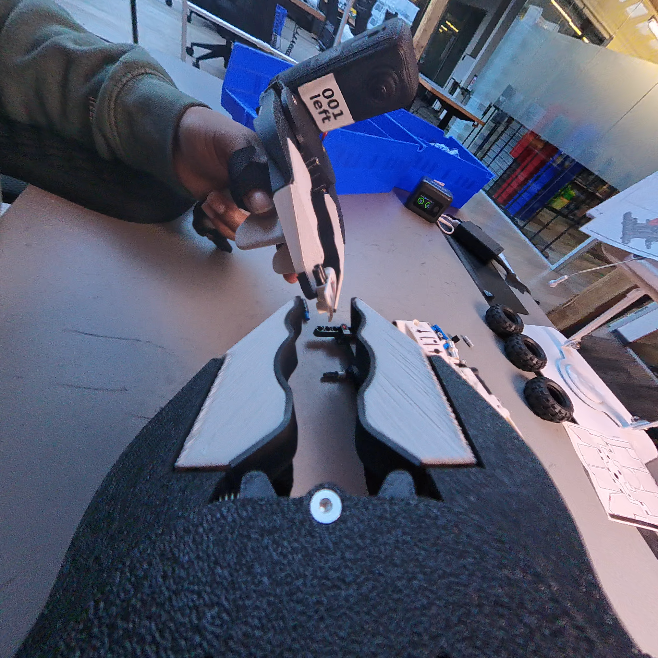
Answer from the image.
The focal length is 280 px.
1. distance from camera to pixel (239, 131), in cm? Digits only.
19.8
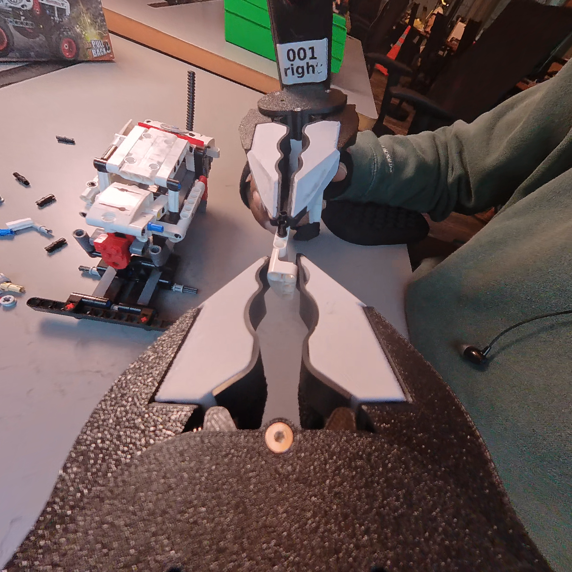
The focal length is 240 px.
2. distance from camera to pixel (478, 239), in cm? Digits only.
23.9
